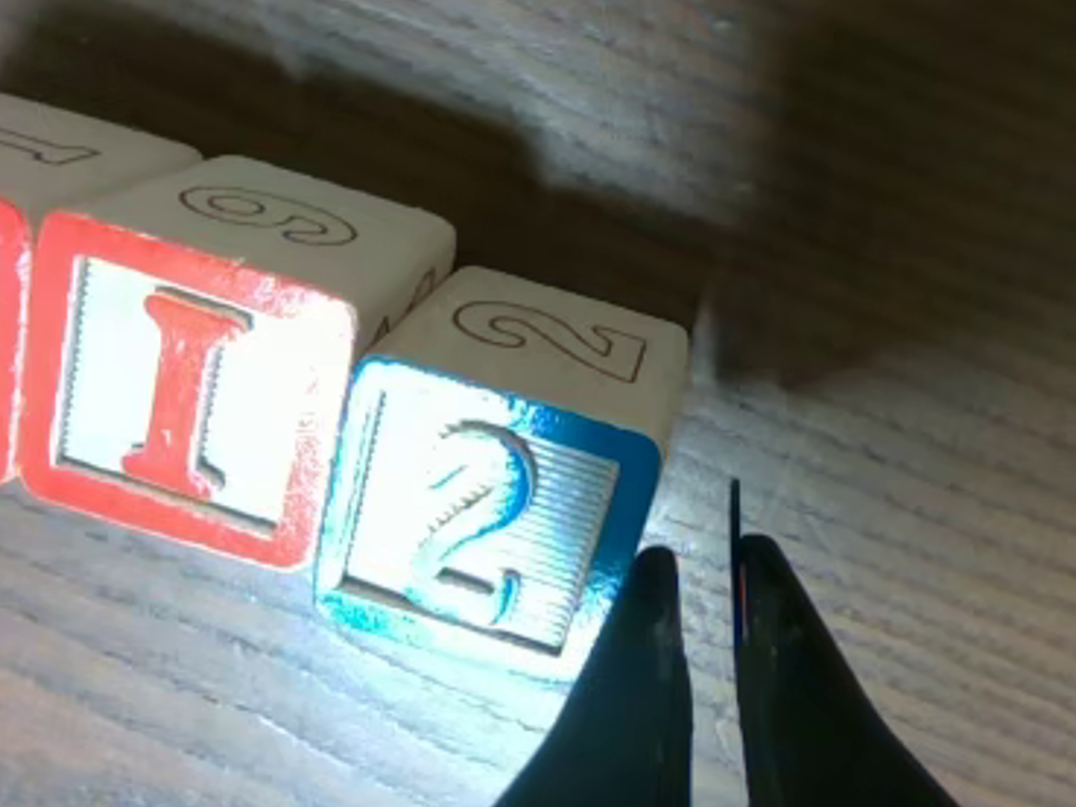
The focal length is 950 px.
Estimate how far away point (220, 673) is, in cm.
13.5
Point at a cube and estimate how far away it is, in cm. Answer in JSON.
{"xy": [513, 399], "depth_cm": 8.6}
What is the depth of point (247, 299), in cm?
8.5
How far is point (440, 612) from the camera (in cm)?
9.2
